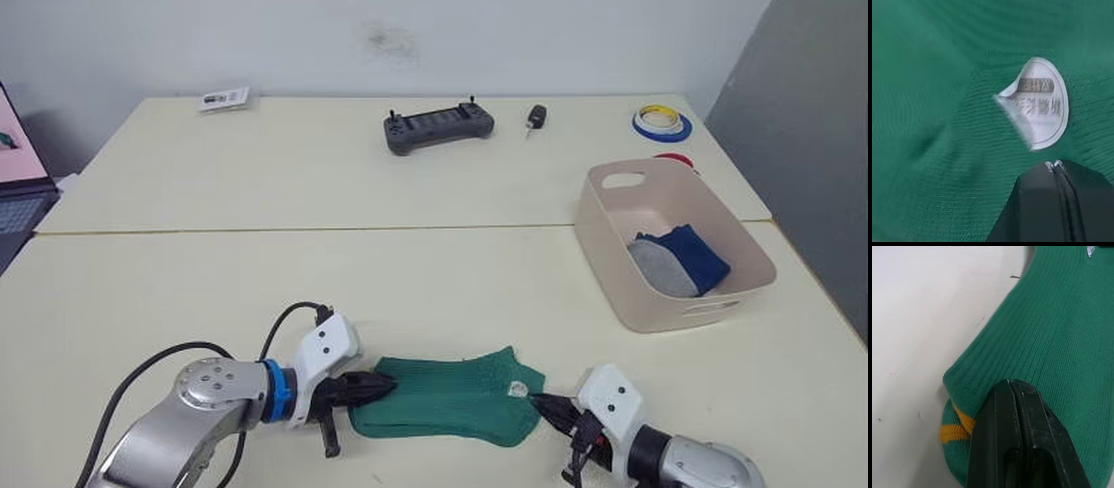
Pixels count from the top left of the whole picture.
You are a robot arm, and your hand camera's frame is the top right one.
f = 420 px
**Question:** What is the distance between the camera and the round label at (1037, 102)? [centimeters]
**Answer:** The round label at (1037, 102) sits about 11.5 cm away.

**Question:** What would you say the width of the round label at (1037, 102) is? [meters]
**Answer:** Best guess: 0.017 m.

